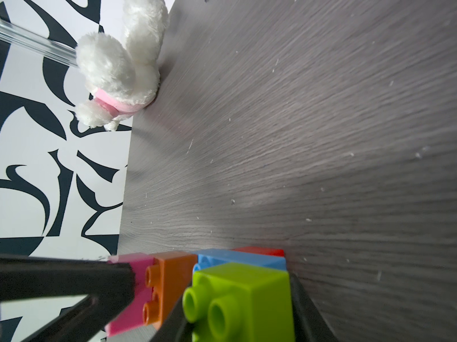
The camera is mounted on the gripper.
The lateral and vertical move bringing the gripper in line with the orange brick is 1.6 inches to the left and 0.1 inches up.
